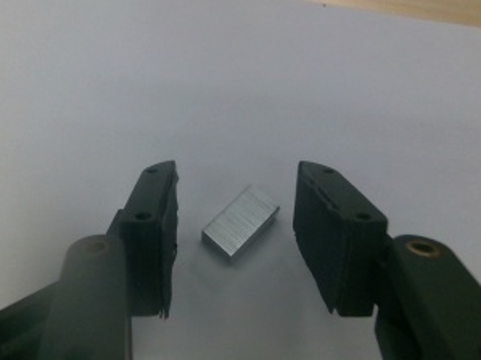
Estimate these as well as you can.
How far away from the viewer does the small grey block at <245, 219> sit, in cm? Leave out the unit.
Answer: 11.1
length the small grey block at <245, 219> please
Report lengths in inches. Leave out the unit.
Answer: 1.0
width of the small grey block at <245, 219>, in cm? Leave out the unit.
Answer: 1.3
